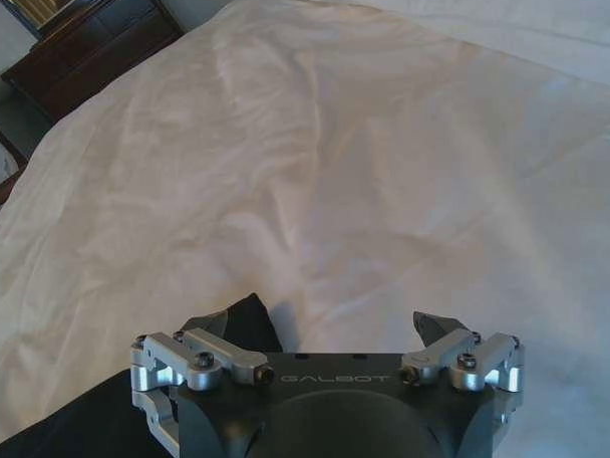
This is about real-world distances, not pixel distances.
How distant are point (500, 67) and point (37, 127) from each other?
135.24 inches

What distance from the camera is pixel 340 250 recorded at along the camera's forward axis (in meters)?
0.321

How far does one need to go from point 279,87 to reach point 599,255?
48.2cm

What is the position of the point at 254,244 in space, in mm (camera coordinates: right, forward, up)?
(-50, 391, -16)

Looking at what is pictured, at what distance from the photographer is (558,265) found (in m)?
0.227

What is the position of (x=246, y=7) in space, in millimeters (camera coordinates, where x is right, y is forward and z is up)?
(-169, 1126, 638)

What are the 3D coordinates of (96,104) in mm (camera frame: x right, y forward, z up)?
(-689, 1288, 411)

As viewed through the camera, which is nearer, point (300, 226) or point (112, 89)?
point (300, 226)

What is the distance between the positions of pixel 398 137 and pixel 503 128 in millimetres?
90

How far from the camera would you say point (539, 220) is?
0.250m

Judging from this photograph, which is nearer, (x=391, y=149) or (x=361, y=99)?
(x=391, y=149)

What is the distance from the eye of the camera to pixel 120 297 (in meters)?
0.451

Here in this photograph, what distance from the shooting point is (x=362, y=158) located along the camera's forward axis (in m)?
0.379

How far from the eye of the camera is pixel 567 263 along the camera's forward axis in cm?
22.5

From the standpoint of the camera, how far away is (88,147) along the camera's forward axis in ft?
3.069

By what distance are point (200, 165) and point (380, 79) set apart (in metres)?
0.279

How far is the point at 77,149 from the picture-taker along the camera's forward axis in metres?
0.978

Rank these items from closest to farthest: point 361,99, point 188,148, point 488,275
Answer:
point 488,275 < point 361,99 < point 188,148

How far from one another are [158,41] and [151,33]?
2.37 inches

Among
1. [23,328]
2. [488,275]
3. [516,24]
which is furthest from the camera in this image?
[23,328]

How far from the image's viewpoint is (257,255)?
1.235 feet

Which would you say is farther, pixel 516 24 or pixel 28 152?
pixel 28 152

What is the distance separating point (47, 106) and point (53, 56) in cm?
35.5
